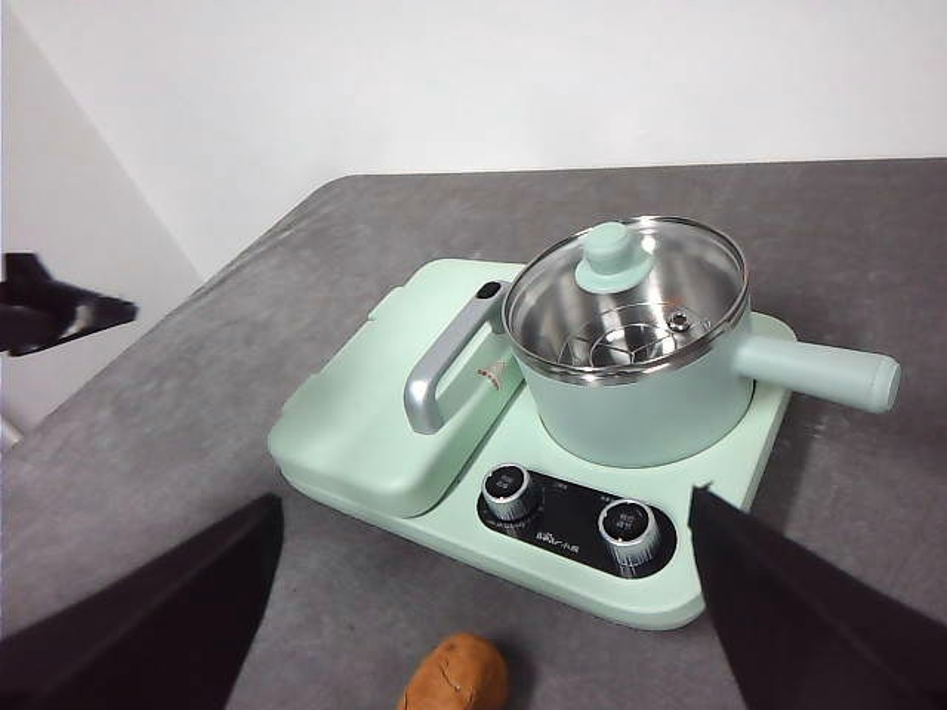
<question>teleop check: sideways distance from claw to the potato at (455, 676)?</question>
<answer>left: 1.8 cm</answer>
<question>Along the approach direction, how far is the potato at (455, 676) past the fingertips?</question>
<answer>18.6 cm</answer>
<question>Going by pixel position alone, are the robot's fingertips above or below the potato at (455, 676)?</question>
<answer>above</answer>
